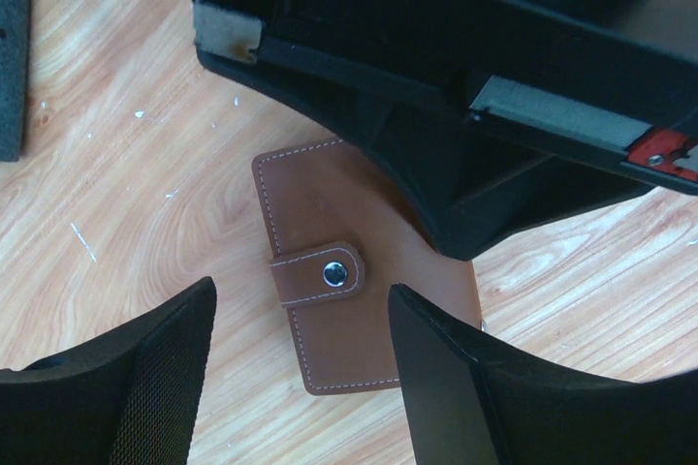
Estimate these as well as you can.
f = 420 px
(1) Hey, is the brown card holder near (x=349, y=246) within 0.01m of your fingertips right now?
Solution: no
